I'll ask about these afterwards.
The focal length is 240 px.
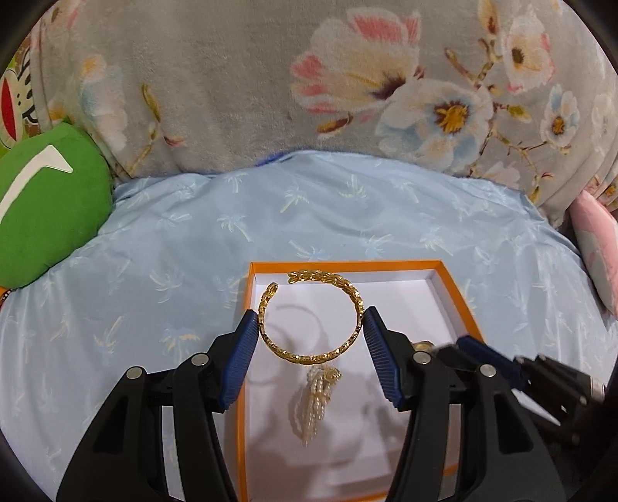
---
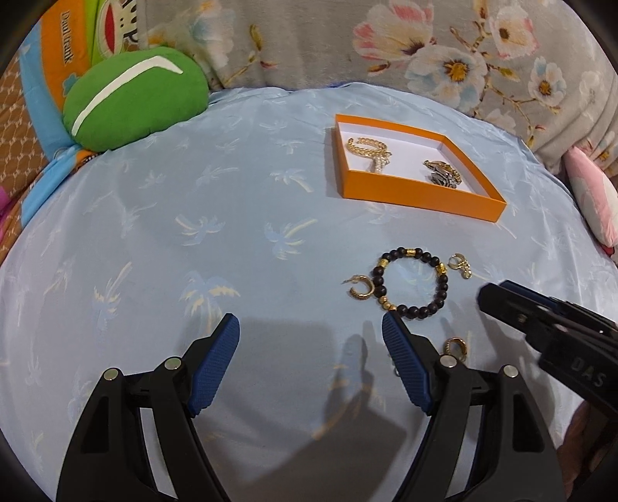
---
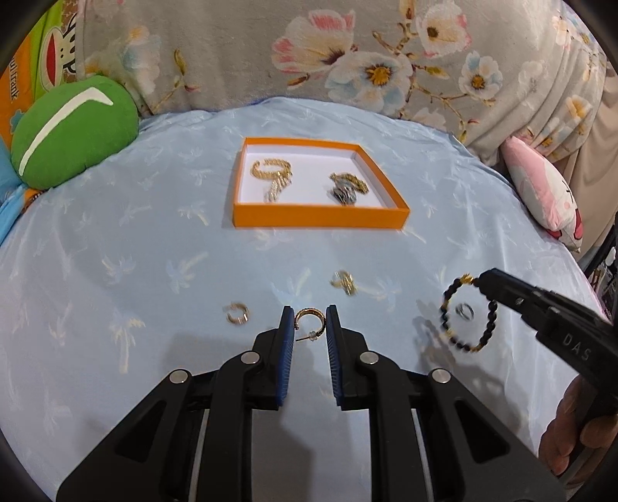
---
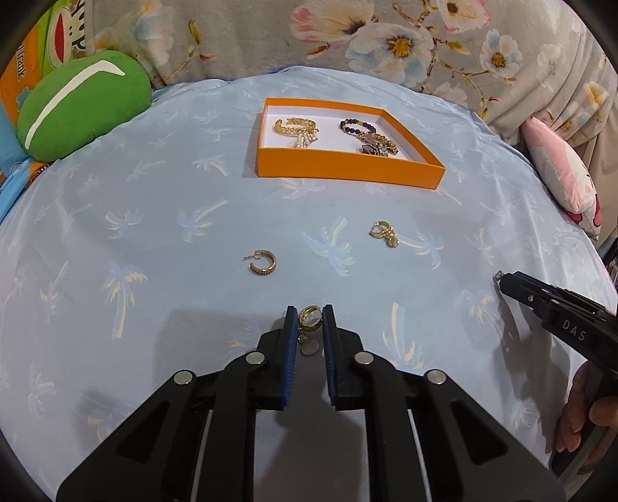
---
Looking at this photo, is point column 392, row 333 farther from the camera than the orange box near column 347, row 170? No
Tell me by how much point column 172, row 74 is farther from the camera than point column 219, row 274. Roughly 9.6 in
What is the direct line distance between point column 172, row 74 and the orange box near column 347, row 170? Roughly 21.2 in
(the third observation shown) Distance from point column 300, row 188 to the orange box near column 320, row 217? Roughly 3.5 in
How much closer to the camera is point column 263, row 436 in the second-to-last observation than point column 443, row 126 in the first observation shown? 7.6 in
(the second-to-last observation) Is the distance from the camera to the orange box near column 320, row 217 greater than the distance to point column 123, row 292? Yes
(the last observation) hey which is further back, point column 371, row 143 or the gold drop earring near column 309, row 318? Point column 371, row 143
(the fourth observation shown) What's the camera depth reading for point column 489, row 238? Roughly 8.1 in
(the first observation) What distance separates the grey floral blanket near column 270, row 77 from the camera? Roughly 10.3 in
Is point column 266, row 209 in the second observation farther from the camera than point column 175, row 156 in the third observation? No
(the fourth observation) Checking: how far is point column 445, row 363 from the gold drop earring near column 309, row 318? Roughly 3.6 in
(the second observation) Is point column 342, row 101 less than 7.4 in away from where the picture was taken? No
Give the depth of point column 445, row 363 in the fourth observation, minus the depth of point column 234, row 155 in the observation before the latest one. -9.9 in
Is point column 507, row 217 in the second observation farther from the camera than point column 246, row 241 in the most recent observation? Yes
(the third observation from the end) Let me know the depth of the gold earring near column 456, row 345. Roughly 5.1 in
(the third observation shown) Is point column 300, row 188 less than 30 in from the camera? Yes
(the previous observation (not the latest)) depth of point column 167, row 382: Roughly 2.4 in
